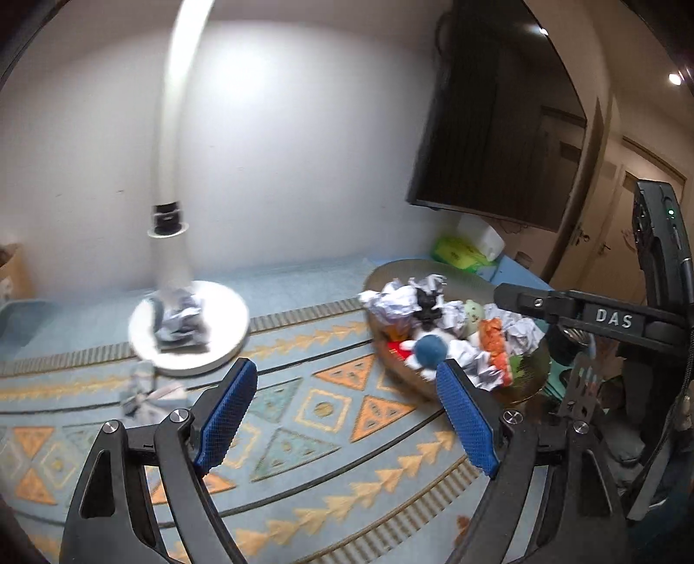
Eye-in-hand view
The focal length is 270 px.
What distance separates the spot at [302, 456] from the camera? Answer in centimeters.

19.4

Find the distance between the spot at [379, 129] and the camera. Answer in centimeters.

36.2

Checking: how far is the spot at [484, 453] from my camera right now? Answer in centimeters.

6.0

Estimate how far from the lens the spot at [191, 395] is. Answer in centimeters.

21.2

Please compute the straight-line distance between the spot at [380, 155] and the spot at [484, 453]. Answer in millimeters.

425

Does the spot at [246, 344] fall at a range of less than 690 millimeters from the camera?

yes

